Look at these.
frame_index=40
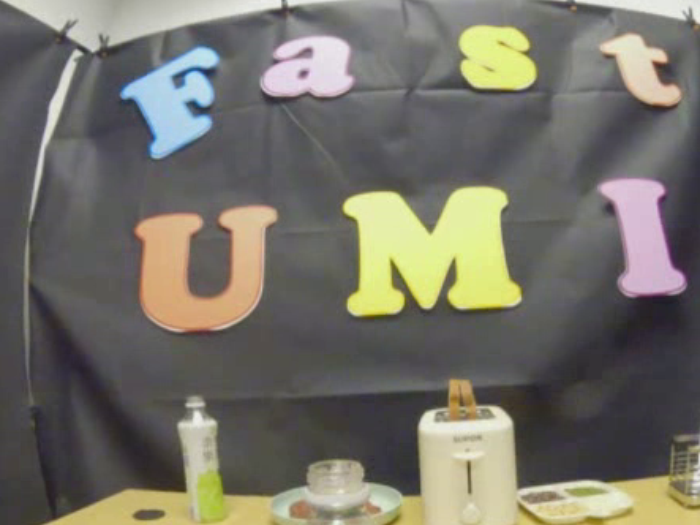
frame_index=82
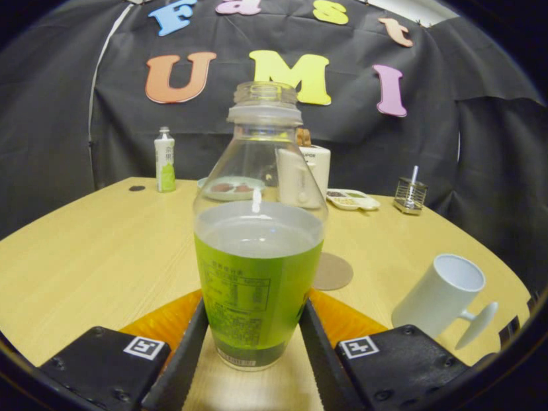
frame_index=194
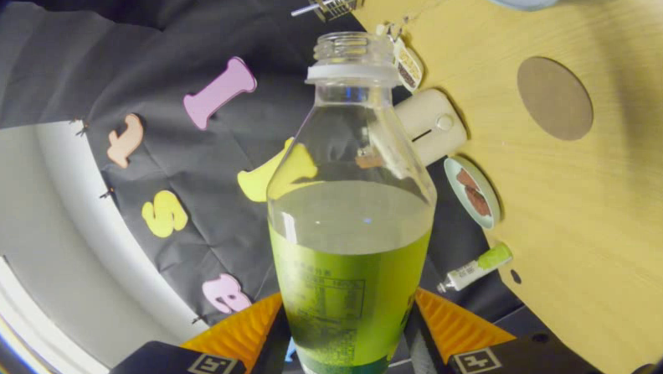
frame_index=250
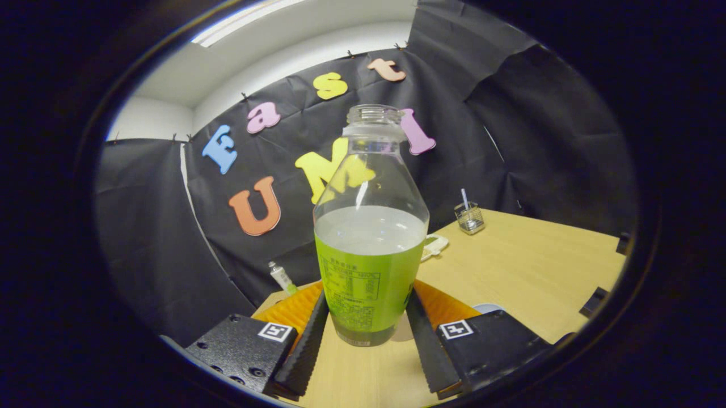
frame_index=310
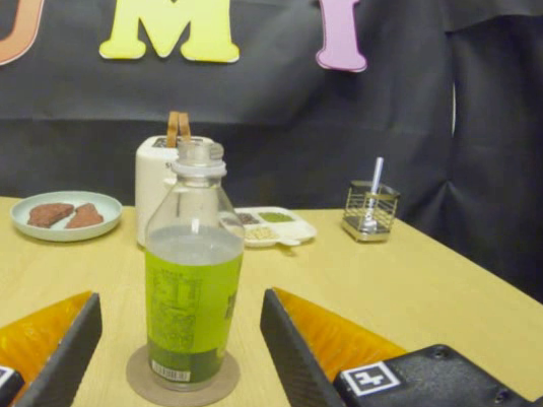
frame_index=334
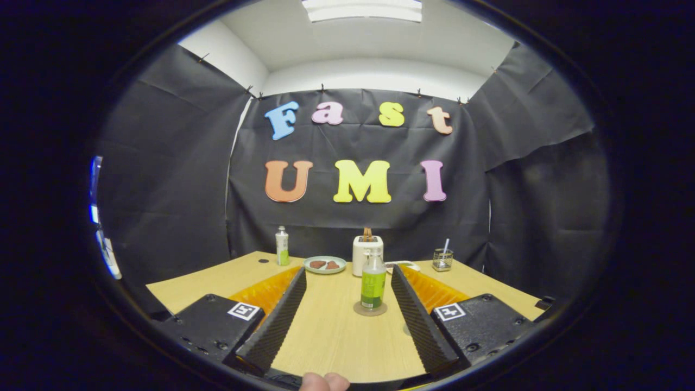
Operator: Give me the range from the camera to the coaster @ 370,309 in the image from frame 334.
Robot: 346 millimeters
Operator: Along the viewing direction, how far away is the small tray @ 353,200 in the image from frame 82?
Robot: 548 millimeters
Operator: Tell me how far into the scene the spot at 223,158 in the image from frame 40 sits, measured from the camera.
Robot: 1057 millimeters
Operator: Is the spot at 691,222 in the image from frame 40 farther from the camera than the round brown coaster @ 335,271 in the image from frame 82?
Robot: yes
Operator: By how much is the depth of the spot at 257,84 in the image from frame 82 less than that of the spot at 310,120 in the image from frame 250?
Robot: 719 millimeters
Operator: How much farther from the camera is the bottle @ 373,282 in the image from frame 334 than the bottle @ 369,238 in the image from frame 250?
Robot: 283 millimeters
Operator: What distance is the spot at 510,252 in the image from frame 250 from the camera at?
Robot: 340 millimeters
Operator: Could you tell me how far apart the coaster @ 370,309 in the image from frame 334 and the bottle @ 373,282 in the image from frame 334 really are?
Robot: 91 millimeters
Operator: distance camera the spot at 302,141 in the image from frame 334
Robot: 1007 millimeters
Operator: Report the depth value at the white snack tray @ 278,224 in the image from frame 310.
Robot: 548 millimeters
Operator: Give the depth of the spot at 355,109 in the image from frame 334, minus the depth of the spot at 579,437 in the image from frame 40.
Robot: 234 millimeters
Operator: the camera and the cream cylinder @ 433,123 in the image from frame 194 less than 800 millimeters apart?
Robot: yes
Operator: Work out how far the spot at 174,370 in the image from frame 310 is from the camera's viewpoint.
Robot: 187 millimeters
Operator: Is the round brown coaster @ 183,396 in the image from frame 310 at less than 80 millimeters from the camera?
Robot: no
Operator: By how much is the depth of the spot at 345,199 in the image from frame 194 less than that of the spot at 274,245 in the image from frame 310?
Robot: 432 millimeters
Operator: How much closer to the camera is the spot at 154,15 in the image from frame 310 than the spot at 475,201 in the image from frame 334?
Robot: 346 millimeters
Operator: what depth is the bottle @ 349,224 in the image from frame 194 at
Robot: 71 millimeters
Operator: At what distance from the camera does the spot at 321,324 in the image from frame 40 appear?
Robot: 924 millimeters
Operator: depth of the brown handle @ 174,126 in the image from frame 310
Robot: 457 millimeters
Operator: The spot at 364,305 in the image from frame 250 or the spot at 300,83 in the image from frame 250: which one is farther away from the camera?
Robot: the spot at 300,83 in the image from frame 250
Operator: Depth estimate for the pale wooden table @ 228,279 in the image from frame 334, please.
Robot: 402 millimeters
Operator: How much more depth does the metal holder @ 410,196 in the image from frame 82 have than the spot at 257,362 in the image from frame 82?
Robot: 423 millimeters
